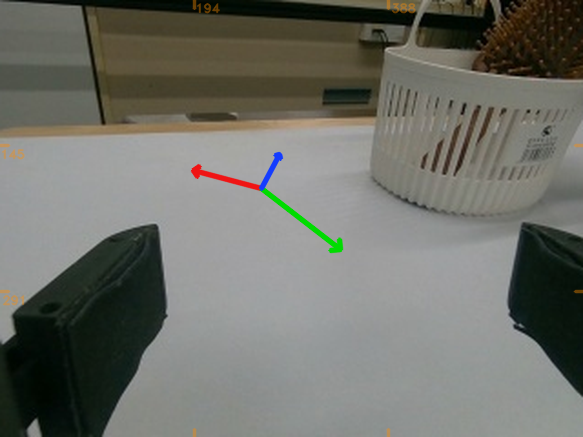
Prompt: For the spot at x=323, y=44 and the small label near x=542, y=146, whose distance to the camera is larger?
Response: spot at x=323, y=44

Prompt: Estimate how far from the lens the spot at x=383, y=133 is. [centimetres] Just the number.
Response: 30.1

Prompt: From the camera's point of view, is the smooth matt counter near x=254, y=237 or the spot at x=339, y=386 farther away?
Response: smooth matt counter near x=254, y=237

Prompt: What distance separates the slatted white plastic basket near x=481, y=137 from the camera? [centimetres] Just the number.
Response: 25.9

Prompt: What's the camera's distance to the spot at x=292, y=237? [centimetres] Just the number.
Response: 25.1

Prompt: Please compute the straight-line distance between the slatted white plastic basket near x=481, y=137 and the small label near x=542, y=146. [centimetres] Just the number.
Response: 4.6

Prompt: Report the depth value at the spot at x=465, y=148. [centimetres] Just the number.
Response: 26.5

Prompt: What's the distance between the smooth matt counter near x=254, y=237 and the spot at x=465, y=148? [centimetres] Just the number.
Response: 15.4

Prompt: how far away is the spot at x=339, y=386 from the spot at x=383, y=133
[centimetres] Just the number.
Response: 20.1

